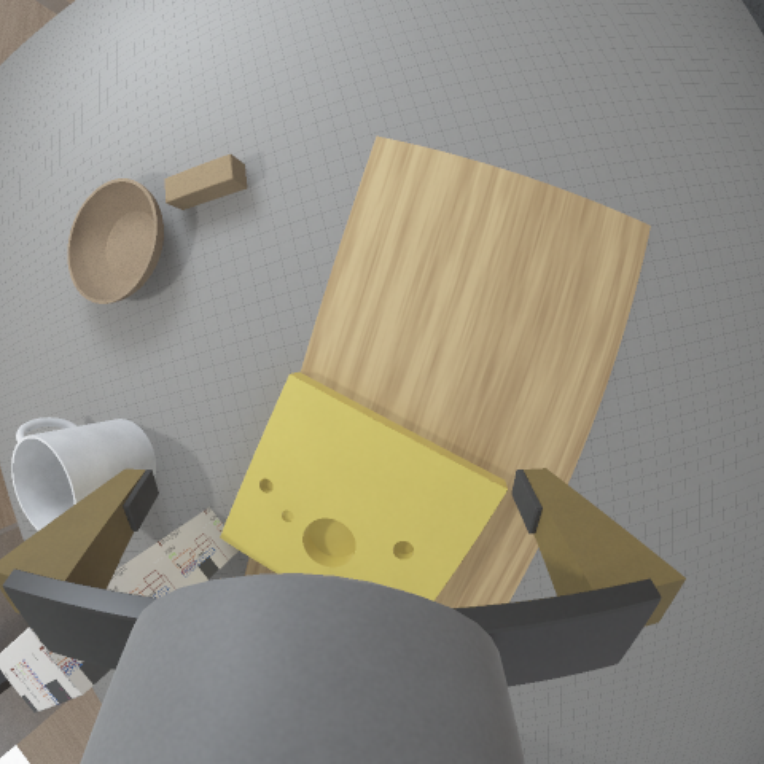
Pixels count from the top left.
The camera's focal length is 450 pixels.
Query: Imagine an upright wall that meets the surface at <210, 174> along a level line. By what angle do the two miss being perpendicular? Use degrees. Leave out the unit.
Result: 0
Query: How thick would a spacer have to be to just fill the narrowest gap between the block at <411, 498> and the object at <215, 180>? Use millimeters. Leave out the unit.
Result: 181
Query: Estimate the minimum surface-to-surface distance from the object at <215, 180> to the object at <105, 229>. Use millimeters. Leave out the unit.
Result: 9
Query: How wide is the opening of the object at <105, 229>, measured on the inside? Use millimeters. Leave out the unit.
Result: 122
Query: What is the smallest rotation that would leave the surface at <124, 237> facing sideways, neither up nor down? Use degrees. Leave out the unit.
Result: 90
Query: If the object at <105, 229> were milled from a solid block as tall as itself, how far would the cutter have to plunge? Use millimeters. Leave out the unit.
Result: 36
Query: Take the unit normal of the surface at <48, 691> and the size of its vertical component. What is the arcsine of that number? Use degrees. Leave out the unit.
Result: 90
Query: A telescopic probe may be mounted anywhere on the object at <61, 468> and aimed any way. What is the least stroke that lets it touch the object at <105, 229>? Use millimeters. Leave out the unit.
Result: 121
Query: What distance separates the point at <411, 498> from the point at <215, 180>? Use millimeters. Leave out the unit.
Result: 326
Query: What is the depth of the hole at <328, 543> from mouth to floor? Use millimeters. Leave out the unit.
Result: 20
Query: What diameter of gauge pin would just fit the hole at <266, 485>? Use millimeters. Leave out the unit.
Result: 14
